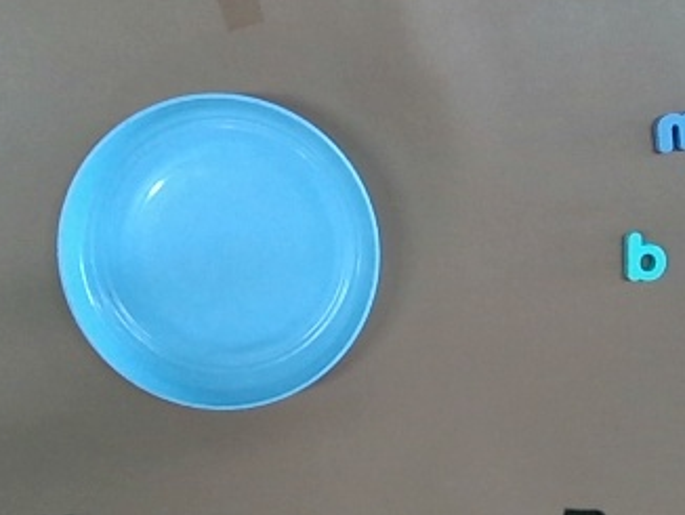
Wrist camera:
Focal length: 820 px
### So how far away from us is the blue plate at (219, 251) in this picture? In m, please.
0.523

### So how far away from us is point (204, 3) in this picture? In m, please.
0.497

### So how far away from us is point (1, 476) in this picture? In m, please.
0.561

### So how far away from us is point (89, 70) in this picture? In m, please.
0.508

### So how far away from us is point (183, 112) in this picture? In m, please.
0.495

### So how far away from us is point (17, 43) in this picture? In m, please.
0.506

